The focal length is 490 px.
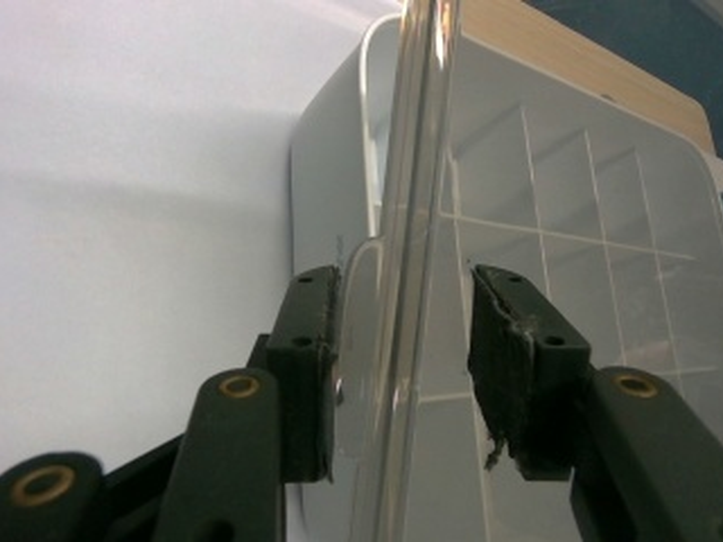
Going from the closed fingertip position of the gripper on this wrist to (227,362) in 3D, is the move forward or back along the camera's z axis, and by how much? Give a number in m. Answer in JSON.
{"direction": "forward", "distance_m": 0.100}

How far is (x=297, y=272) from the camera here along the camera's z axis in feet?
0.750

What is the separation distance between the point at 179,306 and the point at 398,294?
145 millimetres

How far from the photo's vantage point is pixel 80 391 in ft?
0.598

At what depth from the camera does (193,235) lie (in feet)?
0.717

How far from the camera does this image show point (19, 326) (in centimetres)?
17.7

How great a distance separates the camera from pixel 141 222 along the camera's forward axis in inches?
8.18

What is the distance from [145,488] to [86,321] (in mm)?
147

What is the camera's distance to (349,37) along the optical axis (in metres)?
0.297

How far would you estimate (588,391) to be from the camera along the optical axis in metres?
0.070

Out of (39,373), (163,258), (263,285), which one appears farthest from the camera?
(263,285)

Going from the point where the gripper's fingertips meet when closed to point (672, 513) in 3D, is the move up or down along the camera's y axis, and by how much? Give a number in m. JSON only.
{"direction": "down", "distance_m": 0.017}

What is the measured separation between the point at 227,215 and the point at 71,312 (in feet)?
0.251

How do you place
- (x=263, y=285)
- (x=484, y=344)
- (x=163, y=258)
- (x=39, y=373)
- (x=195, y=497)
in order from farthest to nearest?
(x=263, y=285) → (x=163, y=258) → (x=39, y=373) → (x=484, y=344) → (x=195, y=497)

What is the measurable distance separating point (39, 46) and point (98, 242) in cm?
8.6

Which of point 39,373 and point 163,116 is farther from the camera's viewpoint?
point 163,116

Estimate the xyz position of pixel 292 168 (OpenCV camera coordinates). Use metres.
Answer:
(-0.035, -0.052, 0.249)

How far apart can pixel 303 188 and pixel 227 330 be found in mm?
74

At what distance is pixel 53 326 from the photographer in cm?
18.2

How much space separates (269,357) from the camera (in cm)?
7.4

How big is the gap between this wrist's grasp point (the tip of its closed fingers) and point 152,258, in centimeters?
13.7

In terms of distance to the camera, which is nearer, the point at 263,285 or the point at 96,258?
the point at 96,258

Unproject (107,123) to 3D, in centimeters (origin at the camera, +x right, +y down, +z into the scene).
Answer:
(-10.8, -6.3, 20.9)

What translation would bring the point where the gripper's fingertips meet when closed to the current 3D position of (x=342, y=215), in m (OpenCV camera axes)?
(-0.018, -0.029, 0.079)

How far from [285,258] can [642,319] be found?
19.0 centimetres

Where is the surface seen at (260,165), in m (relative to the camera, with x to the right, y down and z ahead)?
(-0.050, -0.052, 0.245)

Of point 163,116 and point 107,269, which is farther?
point 163,116
